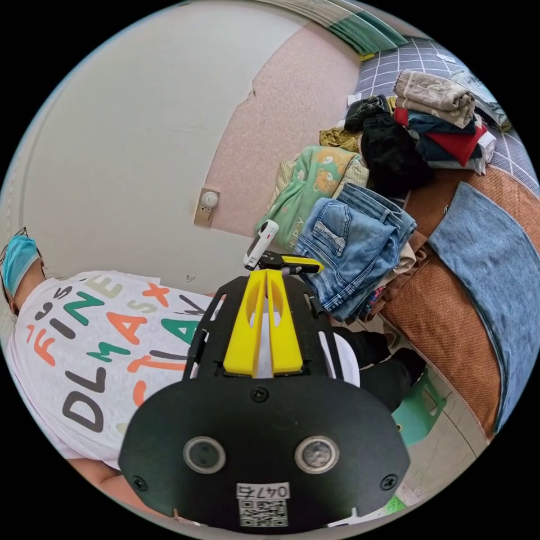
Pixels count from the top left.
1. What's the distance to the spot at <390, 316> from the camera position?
Approximately 16.6 inches
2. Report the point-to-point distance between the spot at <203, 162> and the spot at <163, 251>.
Approximately 18.9 inches
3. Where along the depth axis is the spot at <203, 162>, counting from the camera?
Approximately 22.7 inches
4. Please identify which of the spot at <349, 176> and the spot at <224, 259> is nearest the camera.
The spot at <349, 176>
